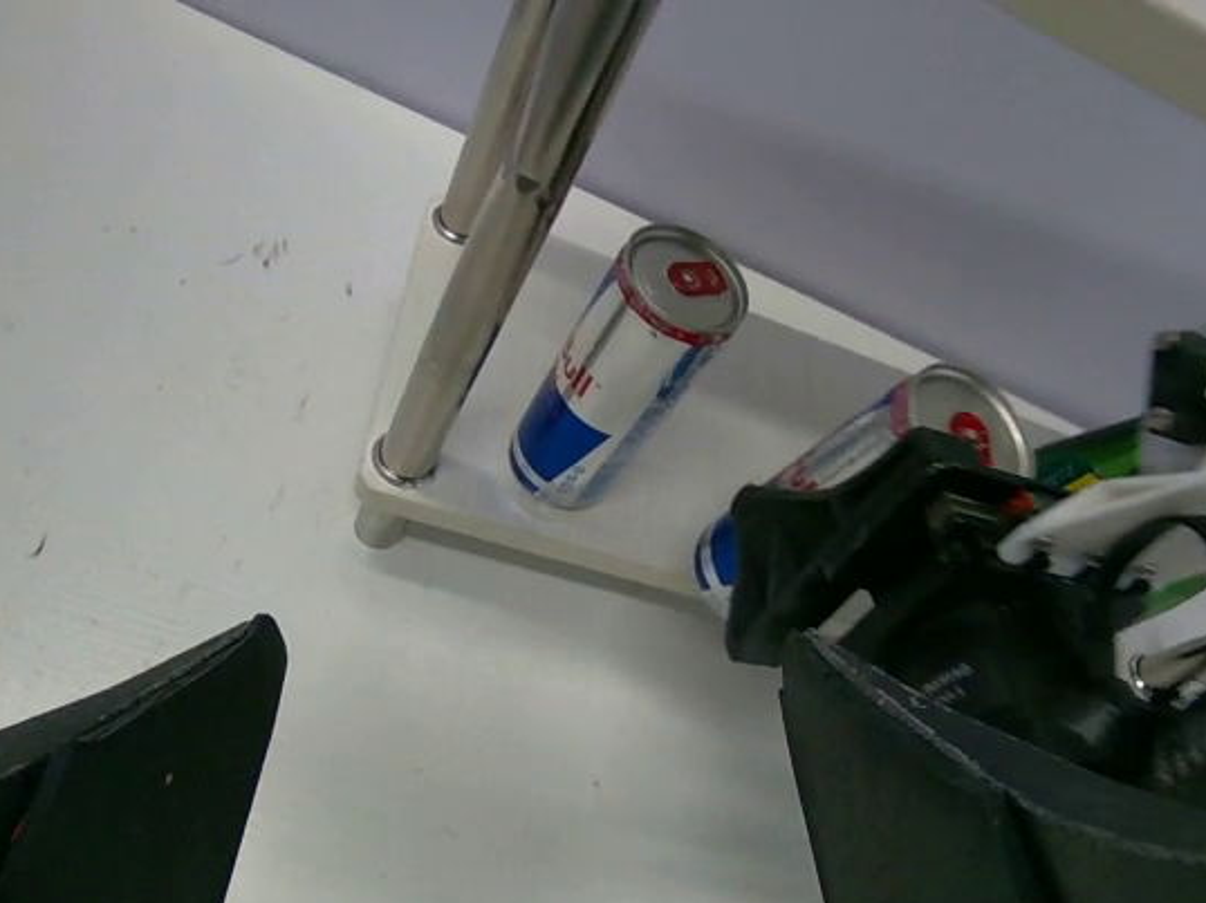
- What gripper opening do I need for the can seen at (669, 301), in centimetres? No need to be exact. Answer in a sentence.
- The width across the can seen at (669, 301) works out to 5 cm.
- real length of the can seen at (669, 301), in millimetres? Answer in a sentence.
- Tip to tip, the can seen at (669, 301) measures about 134 mm.
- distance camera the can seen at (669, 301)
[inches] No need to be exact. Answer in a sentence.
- From where the picture was taken, the can seen at (669, 301) is about 12 in away.
